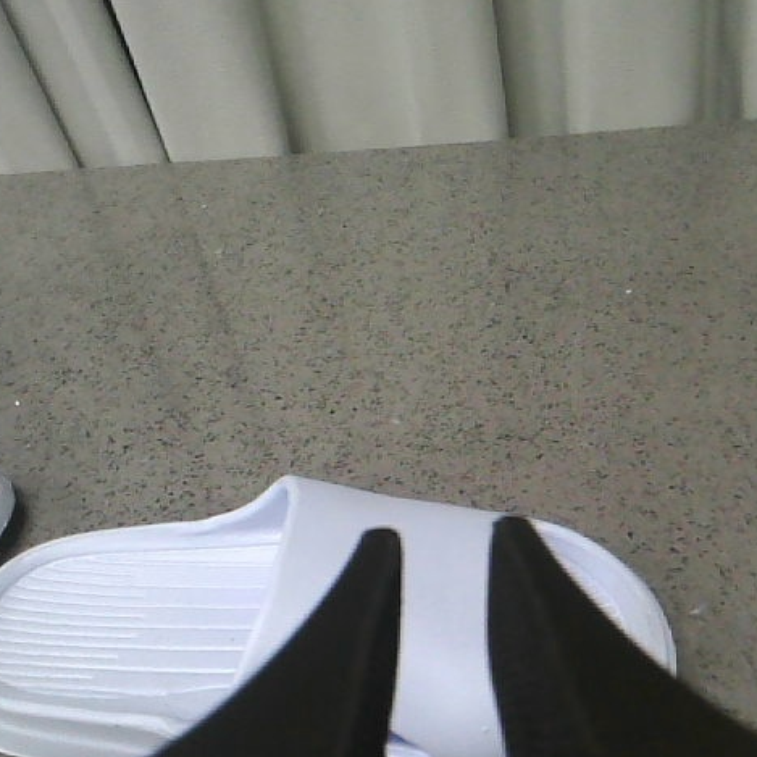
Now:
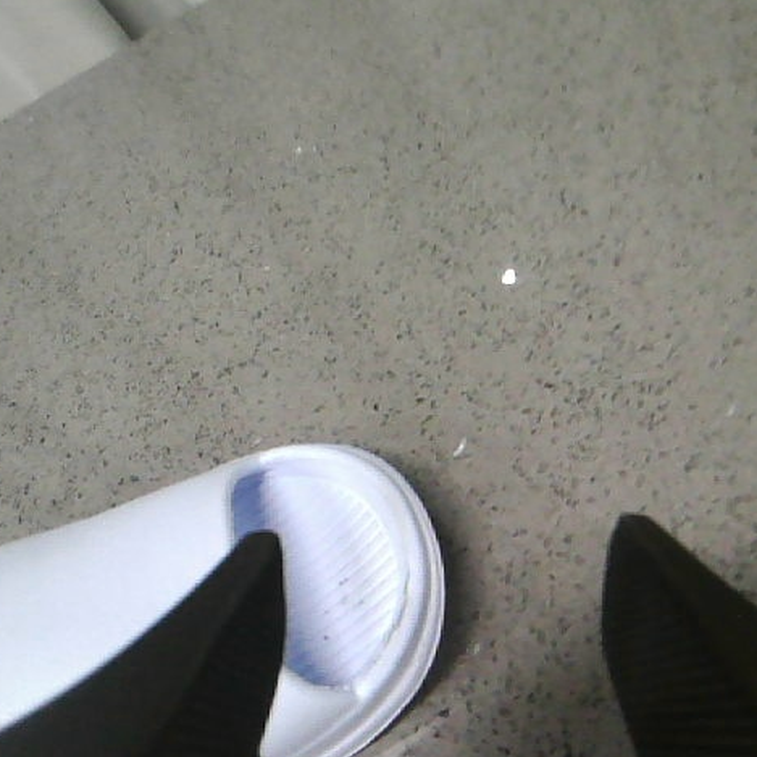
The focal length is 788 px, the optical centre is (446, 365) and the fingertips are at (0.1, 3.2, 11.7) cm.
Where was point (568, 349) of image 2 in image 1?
out of view
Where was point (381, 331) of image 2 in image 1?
[656, 475]
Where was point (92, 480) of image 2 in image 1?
[364, 464]
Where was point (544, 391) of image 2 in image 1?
out of view
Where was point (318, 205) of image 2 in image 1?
[632, 344]
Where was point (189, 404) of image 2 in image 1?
[465, 447]
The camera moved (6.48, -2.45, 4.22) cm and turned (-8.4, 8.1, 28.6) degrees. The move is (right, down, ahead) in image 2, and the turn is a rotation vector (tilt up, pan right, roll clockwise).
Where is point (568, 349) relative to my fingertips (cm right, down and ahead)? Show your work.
In image 1: out of view, so can't triangulate
Estimated depth: about 26.1 cm
Right of the camera = (x - centre x) * depth / focal length = (568 - 446) * 26.1 / 788 = 4.0 cm
Down from the camera = (y - centre y) * depth / focal length = (349 - 365) * 26.1 / 788 = -0.5 cm
From the fingertips = (right, down, depth) - fingertips = (4.0, -0.5, 26.1) - (0.1, 3.2, 11.7) = (3.9, -3.7, 14.4) cm
Would the fingertips close on that exact spot? no
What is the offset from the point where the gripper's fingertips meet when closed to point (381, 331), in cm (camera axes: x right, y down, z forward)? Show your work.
In image 1: (656, 475)
Lens distortion: small
Without the rotation = (656, 475) rotated by (8.4, -8.1, -28.6) degrees = (542, 278)
Shift in x = 542 - 381 = 161 px
Pixels from centre = 542 - 446 = 96 px
Depth = (focal length * move right - pixels from centre * move ahead) / shift = (788 * 6.48 - 96 * 4.22) / 161 = (5106.24 - 405.12) / 161 = 4701.12 / 161 = 29.2 cm
Right of the camera = (x - centre x) * depth / focal length = (381 - 446) * 29.2 / 788 = -2.4 cm
Down from the camera = (y - centre y) * depth / focal length = (331 - 365) * 29.2 / 788 = -1.3 cm
From the fingertips = (right, down, depth) - fingertips = (-2.4, -1.3, 29.2) - (0.1, 3.2, 11.7) = (-2.5, -4.5, 17.5) cm
Would the fingertips close on that exact spot? no
